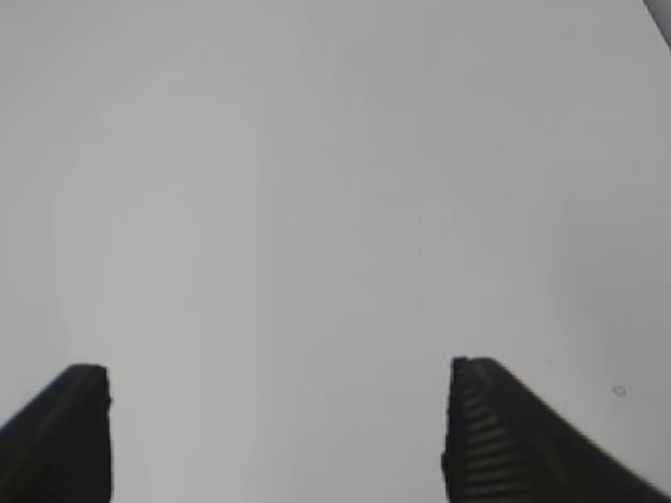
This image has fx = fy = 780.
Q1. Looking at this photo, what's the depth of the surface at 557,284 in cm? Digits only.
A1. 43.0

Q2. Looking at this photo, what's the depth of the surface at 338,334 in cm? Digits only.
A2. 40.3

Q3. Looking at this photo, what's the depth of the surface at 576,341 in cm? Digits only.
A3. 41.0

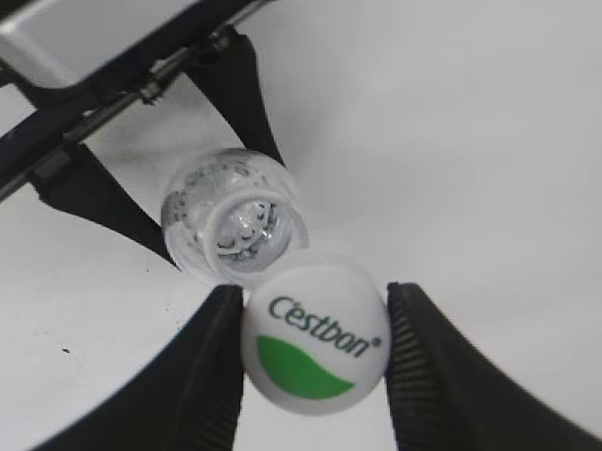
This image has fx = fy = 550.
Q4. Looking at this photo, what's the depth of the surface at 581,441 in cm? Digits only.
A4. 6.6

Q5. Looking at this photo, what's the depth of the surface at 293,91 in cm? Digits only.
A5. 32.3

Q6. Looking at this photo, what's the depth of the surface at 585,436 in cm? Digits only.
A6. 6.7

